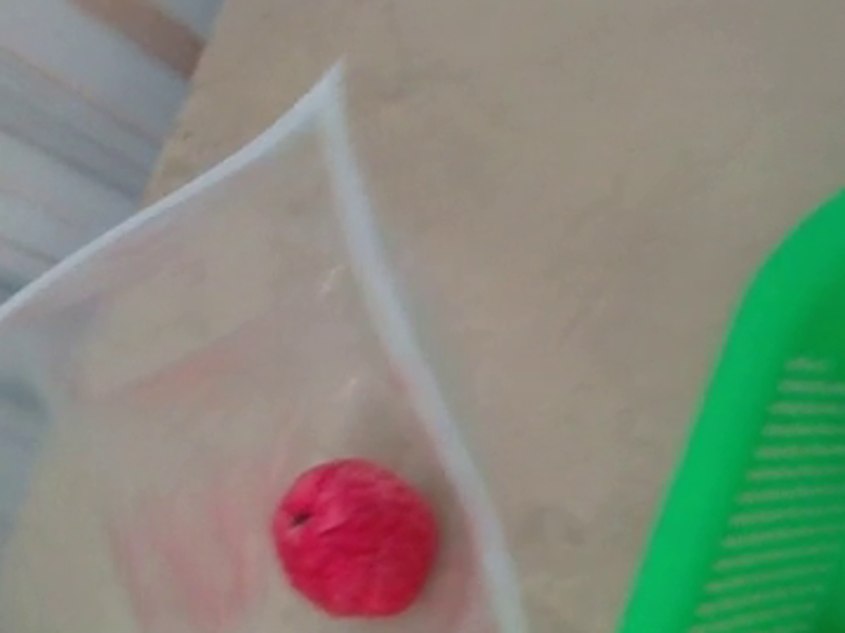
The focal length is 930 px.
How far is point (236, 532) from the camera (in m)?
0.520
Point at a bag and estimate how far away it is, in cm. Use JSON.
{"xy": [62, 537], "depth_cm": 61.0}
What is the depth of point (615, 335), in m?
0.410
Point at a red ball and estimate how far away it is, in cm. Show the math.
Location: (351, 532)
Edges: (274, 538), (438, 538)
Apparent size = 438 - 274 = 164 px
Actual size: about 7.5 cm
Depth = focal length * actual size / apparent size = 930 * 7.5 / 164 = 42.5 cm
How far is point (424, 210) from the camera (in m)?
0.498
